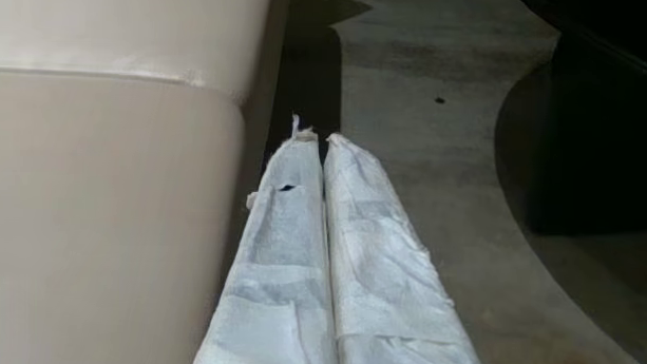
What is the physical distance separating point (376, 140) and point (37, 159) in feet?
2.669

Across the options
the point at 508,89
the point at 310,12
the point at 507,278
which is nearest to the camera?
the point at 507,278

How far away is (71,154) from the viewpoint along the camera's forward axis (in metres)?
0.479

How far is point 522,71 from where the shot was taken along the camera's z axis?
1.452 m

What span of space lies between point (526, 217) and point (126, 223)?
79.0cm

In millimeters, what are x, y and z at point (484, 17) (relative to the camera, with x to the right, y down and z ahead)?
(364, -376, 1613)

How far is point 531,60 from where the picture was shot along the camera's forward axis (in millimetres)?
1483

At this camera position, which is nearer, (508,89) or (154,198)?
(154,198)

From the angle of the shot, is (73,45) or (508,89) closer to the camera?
(73,45)

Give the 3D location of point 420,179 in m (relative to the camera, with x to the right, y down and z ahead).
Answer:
(0.159, -0.002, 1.163)

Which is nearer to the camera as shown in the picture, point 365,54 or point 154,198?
point 154,198

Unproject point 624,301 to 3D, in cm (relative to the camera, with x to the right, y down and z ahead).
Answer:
(42.2, 17.0, 100.8)

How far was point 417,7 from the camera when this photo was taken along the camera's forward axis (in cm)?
162.5

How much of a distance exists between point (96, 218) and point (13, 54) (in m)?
0.241

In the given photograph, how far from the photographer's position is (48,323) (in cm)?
36.4

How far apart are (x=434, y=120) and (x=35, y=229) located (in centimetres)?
96.5

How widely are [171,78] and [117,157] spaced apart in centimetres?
12.1

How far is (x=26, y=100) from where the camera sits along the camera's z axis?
1.736 feet

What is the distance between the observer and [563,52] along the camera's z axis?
2.925ft

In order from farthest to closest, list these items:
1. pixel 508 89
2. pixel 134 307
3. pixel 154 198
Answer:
pixel 508 89, pixel 154 198, pixel 134 307

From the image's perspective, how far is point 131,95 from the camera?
1.796 ft

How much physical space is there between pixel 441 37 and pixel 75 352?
51.38 inches

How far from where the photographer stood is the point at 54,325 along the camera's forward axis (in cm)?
36.4
